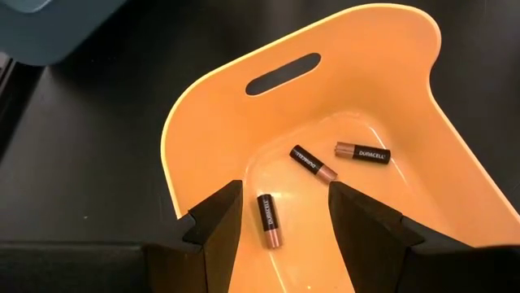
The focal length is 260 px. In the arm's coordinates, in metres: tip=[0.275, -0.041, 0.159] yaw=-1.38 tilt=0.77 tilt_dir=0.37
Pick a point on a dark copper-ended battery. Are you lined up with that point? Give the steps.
Dark copper-ended battery: at (266, 204)
Spot straight below the gripper: (301, 232)
Error right in the picture ≈ -0.032 m
Error up in the picture ≈ 0.025 m
Picture right, in the arm's axes = (cos(yaw), sin(yaw)) = (cos(-1.38), sin(-1.38)) = (0.190, -0.982)
Picture up, in the arm's axes = (-sin(yaw), cos(yaw)) = (0.982, 0.190)
Move = error right × picture right + error up × picture up = -0.032 × (0.190, -0.982) + 0.025 × (0.982, 0.190) = (0.018, 0.036) m
New position = tip + move = (0.275, -0.041) + (0.018, 0.036) = (0.293, -0.005) m
Length of the move = √(0.018² + 0.036²) = 0.040 m
Lined up (within 0.02 m)? 0.040 ≥ 0.02, so no
